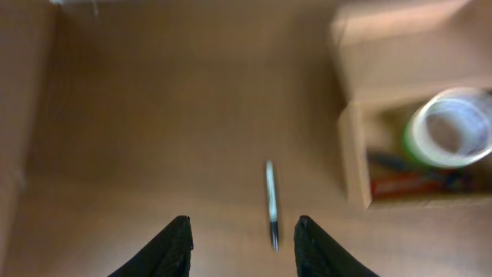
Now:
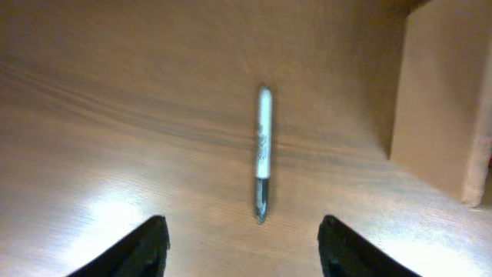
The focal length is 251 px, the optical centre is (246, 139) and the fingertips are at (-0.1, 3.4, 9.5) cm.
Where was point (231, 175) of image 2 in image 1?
[254, 223]
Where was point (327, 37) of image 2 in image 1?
[298, 133]
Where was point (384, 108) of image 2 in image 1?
[337, 169]
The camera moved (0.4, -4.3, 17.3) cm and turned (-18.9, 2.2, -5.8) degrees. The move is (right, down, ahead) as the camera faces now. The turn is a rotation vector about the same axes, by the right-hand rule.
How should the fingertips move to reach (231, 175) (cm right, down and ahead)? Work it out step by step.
Match in image 1: (254, 223)
Lens distortion: small
Corrected for the turn = (254, 223) rotated by (18.9, -2.2, 5.8) degrees = (240, 137)
Disparity in y = 137 - 175 = -38 px
Pixels from centre = 137 - 139 = -2 px
Depth = (focal length * move down - pixels from centre * move ahead) / disparity = (251 * (-4.3) - (-2) * 17.3) / (-38) = (-1079.3 - (-34.6)) / (-38) = -1044.7 / (-38) = 27.5 cm
Right of the camera = (x - centre x) * depth / focal length = (231 - 246) * 27.5 / 251 = -1.6 cm
Down from the camera = (y - centre y) * depth / focal length = (175 - 139) * 27.5 / 251 = 3.9 cm
Offset = (right, down, depth) - fingertips = (-1.6, 3.9, 27.5) - (-0.1, 3.4, 9.5) = (-1.5, 0.5, 18.0) cm
Between the fingers? no
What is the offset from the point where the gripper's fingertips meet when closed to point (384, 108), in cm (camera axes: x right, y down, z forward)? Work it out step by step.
Match in image 1: (337, 169)
Lens distortion: small
Corrected for the turn = (337, 169) rotated by (18.9, -2.2, 5.8) degrees = (328, 94)
Disparity in x = 328 - 384 = -56 px
Pixels from centre = 328 - 246 = 82 px
Depth = (focal length * move right - pixels from centre * move ahead) / disparity = (251 * 0.4 - 82 * 17.3) / (-56) = (100.4 - 1418.6) / (-56) = -1318.2 / (-56) = 23.5 cm
Right of the camera: about 13.0 cm
Down from the camera: about -3.0 cm
Offset = (right, down, depth) - fingertips = (13.0, -3.0, 23.5) - (-0.1, 3.4, 9.5) = (13.1, -6.4, 14.0) cm
Between the fingers? no
